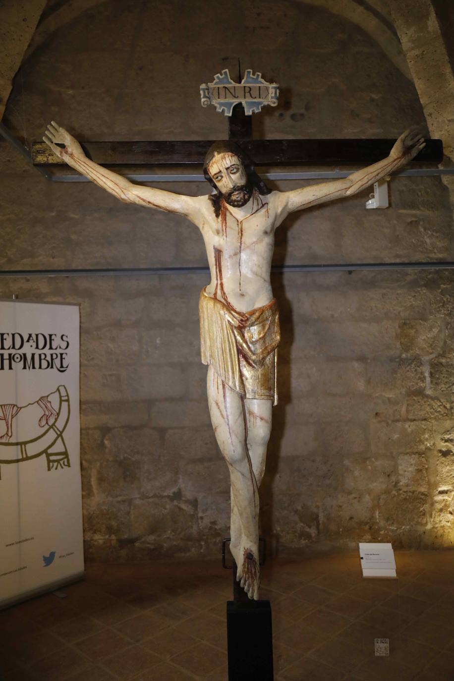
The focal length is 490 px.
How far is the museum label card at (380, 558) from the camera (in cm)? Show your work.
Edges: (360, 560), (395, 561)
Real span ~ 21.5 cm
Span in the image = sqrt((395 - 360)**2 + (561 - 560)**2) = 35 px
Distance = focal length * real span / span in the image = 490 * 21.5 / 35 = 301.0 cm
